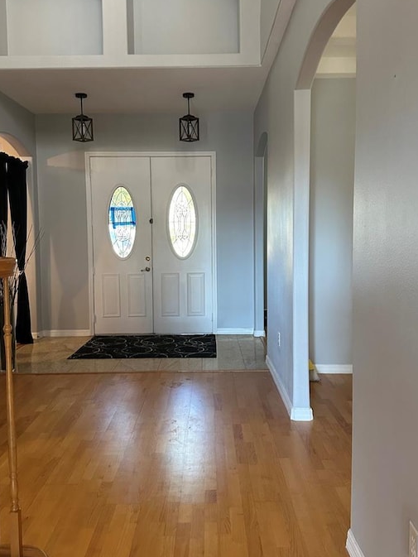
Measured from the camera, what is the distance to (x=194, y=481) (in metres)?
2.50

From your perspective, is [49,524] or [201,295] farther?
[201,295]

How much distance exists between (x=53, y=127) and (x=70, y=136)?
24 centimetres

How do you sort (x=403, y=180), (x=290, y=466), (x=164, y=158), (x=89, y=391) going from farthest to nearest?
1. (x=164, y=158)
2. (x=89, y=391)
3. (x=290, y=466)
4. (x=403, y=180)

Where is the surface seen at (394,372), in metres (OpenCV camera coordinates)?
(0.59, 0.30, 1.47)

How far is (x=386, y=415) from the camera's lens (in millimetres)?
1545

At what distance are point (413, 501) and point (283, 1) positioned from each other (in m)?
2.88

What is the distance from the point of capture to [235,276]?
5.98m

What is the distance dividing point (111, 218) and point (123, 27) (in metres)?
2.47

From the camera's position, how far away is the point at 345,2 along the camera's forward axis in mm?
2052

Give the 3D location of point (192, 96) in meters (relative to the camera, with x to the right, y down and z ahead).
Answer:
(-0.18, -2.03, 5.00)

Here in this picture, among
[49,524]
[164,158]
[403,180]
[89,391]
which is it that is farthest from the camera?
[164,158]

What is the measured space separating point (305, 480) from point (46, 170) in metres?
4.91

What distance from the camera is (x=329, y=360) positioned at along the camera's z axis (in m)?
4.33

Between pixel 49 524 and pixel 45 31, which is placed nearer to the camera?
pixel 49 524

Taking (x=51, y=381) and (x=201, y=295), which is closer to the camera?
(x=51, y=381)

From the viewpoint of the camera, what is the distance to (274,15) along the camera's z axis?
124 inches

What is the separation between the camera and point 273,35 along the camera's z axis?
3.39 metres

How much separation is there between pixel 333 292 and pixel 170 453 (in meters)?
2.21

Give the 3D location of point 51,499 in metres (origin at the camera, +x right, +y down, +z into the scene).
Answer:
(-0.80, 1.12, 2.35)

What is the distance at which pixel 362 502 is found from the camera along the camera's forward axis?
1.81 metres

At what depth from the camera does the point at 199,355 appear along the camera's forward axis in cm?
505

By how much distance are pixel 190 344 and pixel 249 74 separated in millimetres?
3076
